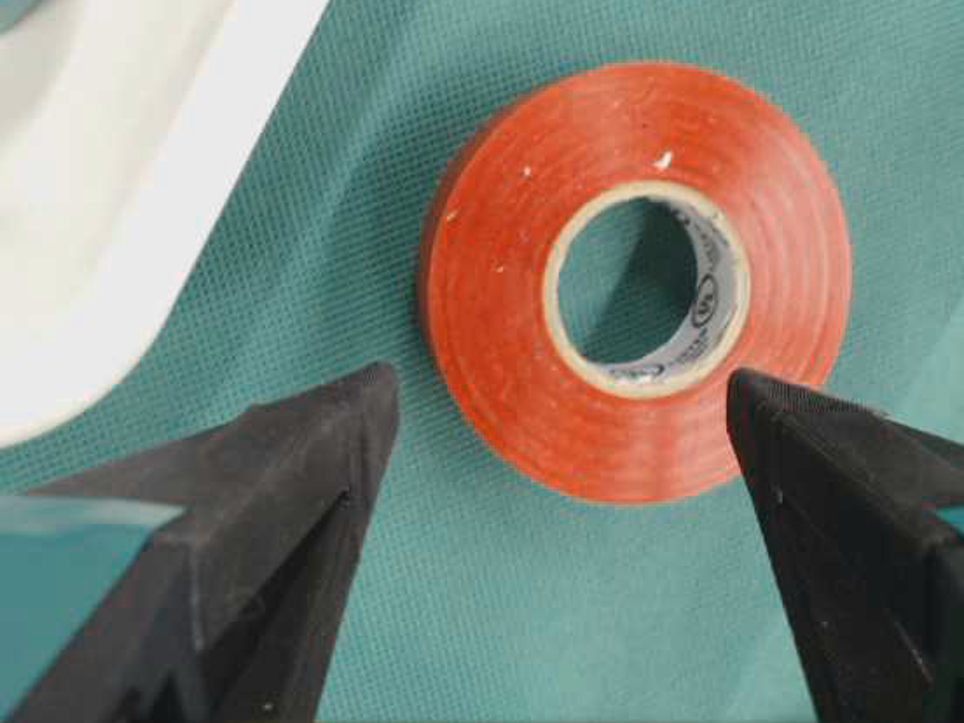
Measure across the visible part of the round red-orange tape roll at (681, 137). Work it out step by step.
Physical size: about 7.4 cm
Edge pixels: (486, 437), (780, 114)
Size in the image = sqrt((780 - 486)^2 + (437 - 114)^2) = 437 px
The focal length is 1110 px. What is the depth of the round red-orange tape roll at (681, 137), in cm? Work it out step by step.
Depth = focal length * physical size / size in the image = 1110 * 7.4 / 437 = 18.8 cm
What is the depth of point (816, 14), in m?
0.205
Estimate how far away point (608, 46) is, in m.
0.197
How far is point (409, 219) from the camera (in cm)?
19.4
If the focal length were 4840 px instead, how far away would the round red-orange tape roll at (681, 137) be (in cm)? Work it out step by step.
Depth = focal length * physical size / size in the image = 4840 * 7.4 / 437 = 82.0 cm
